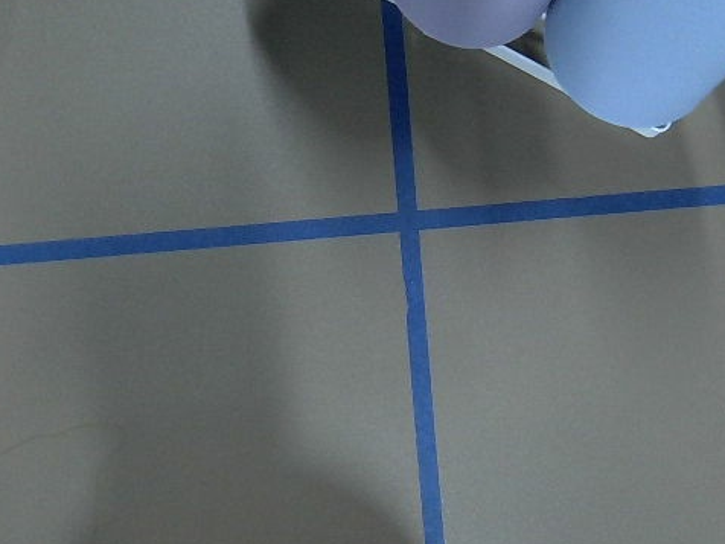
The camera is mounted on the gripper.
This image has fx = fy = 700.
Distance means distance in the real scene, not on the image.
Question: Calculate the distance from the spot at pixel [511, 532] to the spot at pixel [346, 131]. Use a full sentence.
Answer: As the crow flies, the spot at pixel [511, 532] to the spot at pixel [346, 131] is 22.1cm.

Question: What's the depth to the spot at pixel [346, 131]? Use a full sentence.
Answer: In camera coordinates, the spot at pixel [346, 131] has a depth of 35.9cm.

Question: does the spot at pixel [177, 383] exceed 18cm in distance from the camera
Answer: Yes.

